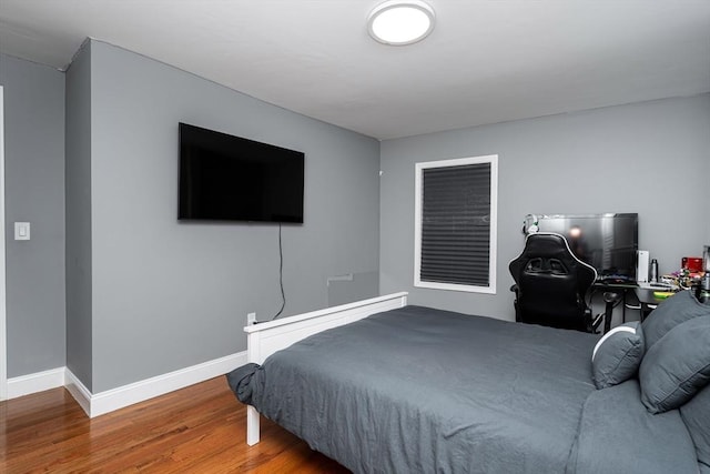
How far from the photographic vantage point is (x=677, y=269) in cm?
311

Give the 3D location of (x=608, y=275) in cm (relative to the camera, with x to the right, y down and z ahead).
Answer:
(226, 35, 326)

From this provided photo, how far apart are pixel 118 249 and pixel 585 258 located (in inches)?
149

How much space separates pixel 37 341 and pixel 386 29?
3.23 metres

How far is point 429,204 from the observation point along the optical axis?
173 inches

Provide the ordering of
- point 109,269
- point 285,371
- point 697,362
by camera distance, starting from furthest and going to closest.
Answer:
point 109,269 → point 285,371 → point 697,362

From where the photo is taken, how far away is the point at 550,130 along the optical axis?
3648 millimetres

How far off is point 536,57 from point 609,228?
1757 mm

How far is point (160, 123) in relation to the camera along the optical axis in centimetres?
266

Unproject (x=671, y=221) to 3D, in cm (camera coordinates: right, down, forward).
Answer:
(271, -13, 312)

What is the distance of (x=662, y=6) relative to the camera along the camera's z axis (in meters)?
1.88

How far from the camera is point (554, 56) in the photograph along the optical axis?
2438 mm

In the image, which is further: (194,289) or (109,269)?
(194,289)

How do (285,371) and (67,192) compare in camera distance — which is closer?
(285,371)

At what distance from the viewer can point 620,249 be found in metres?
3.23

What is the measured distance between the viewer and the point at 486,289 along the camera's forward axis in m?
3.99

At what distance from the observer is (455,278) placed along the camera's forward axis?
4.22 m

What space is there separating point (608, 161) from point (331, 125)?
276 cm

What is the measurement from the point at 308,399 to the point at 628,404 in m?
1.25

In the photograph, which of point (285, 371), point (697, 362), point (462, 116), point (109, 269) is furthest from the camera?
point (462, 116)

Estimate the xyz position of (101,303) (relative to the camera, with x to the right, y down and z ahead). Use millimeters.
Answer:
(-1660, 436, 2391)

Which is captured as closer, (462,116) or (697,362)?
(697,362)

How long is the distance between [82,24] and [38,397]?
250 cm
